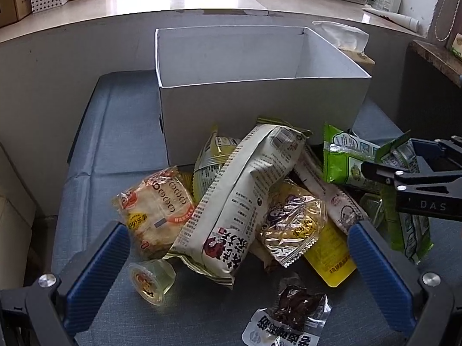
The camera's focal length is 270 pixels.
Q1. depth of the long white snack bag @ (213,242)
Answer in cm.
A1. The depth is 20.5cm.

Q2. What's the distance from my viewpoint to the white box @ (292,92), in cm?
A2. Around 31.5cm.

Q3. How wide does the long white snack bag @ (213,242) measure, in cm?
A3. The long white snack bag @ (213,242): about 5.6cm.

